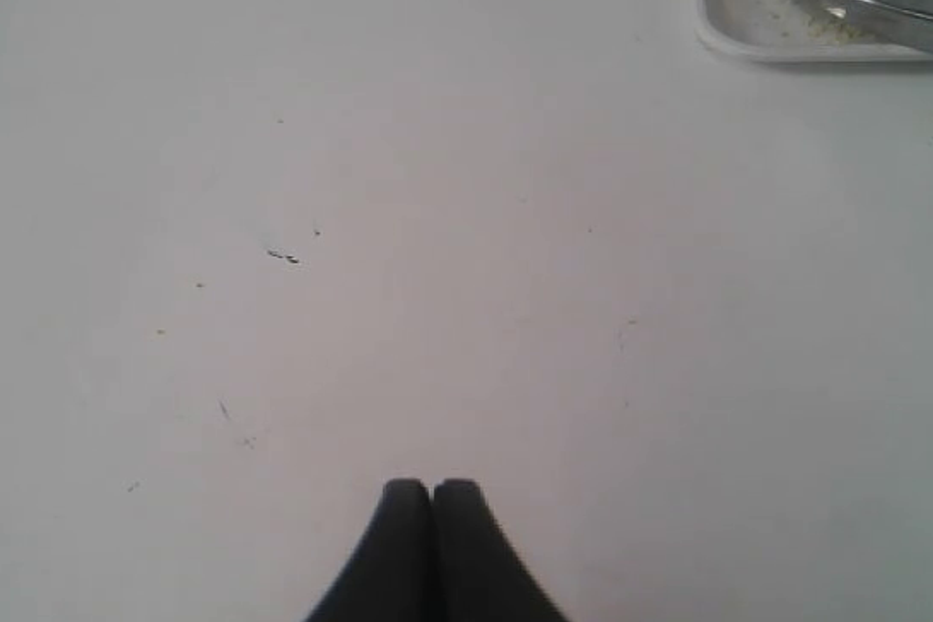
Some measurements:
- Q: in the gripper's own frame, how should the end effector translate to align with the white tray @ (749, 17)? Roughly is fine. Spell it out.
- Fifteen centimetres to the right / six centimetres up
- How far forward until the jaws are level with the white tray? Roughly is fine. Spell it out.
- Thirty-one centimetres
